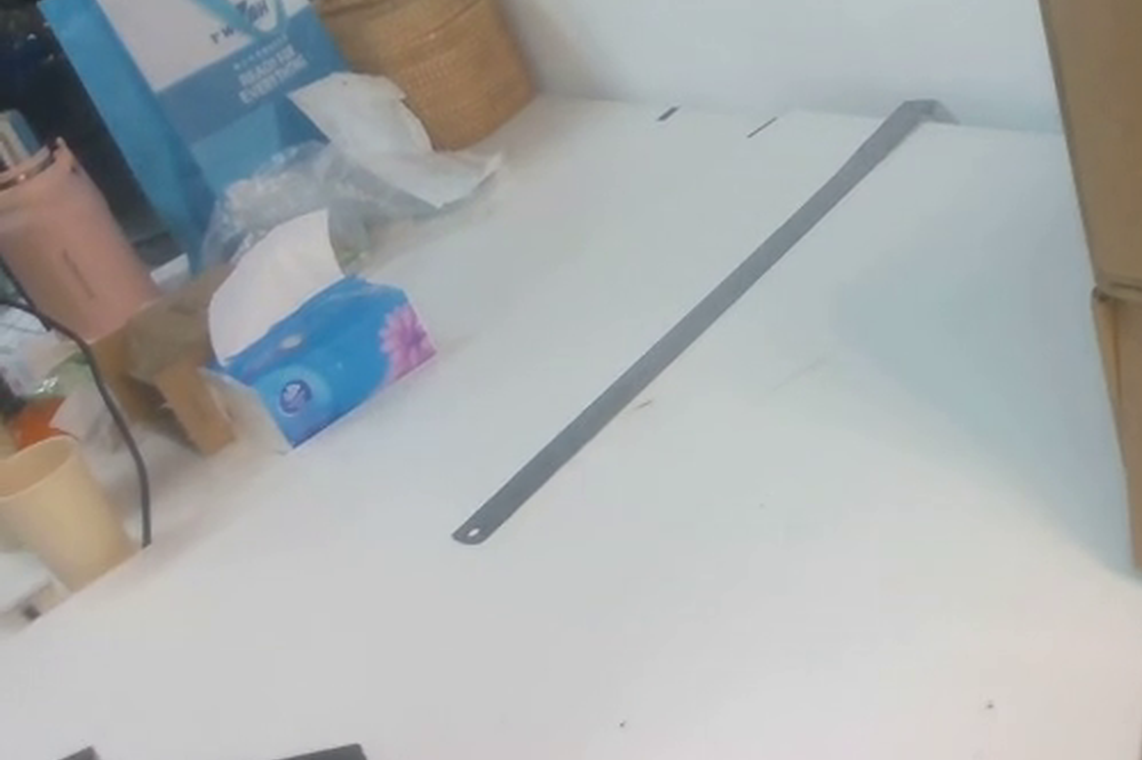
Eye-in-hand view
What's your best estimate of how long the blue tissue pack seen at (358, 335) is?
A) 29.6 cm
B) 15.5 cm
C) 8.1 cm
B
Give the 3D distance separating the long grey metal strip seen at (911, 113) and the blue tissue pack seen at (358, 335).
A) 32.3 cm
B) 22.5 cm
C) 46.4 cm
C
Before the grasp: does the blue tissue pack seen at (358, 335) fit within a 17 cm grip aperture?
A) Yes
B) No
A
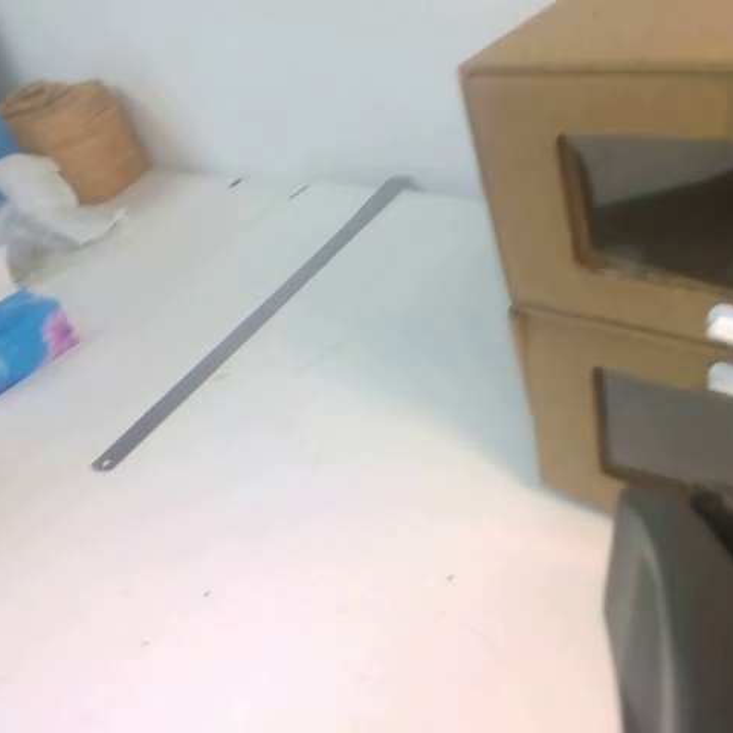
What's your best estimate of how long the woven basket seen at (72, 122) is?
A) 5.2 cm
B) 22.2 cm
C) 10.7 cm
B
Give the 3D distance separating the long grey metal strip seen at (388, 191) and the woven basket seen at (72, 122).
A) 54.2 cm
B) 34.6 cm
A
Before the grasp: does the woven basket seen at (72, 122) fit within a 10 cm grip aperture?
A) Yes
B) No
B
